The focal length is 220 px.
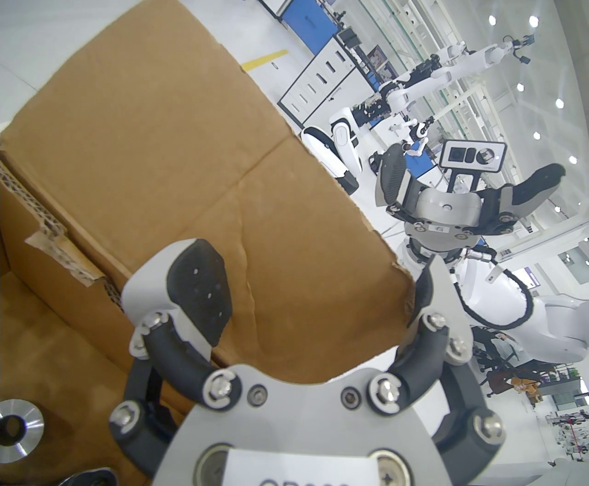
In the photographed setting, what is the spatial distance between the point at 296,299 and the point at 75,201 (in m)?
0.126

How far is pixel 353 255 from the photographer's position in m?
0.124

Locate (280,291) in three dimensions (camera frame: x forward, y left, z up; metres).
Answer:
(0.132, 0.011, -0.029)

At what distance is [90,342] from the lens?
19.7cm

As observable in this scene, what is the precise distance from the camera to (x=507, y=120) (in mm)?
5608

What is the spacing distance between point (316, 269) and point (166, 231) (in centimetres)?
8.5

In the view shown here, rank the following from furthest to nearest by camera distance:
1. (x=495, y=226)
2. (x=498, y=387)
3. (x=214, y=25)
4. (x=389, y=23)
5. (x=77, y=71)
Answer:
(x=389, y=23), (x=498, y=387), (x=214, y=25), (x=495, y=226), (x=77, y=71)

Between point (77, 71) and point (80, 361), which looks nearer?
point (77, 71)

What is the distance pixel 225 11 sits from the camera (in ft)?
9.248

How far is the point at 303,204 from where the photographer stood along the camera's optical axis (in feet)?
0.398

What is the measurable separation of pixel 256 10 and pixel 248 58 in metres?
2.755

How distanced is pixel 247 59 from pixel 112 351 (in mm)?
3329

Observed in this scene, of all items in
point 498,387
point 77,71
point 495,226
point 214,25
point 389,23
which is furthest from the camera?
point 389,23

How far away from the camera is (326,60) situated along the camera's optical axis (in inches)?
84.27

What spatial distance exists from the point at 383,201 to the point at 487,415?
0.166 metres

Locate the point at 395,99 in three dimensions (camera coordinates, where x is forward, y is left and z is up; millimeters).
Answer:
(1457, -648, 982)

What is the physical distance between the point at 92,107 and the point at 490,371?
4.756 metres

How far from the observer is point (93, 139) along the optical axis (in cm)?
10.5

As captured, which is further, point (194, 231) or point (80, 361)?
point (80, 361)

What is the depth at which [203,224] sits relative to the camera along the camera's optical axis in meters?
0.121

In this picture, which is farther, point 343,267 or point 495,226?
point 495,226

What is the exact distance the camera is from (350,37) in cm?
398.9

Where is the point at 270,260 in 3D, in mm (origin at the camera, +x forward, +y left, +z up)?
(128, 17, -10)
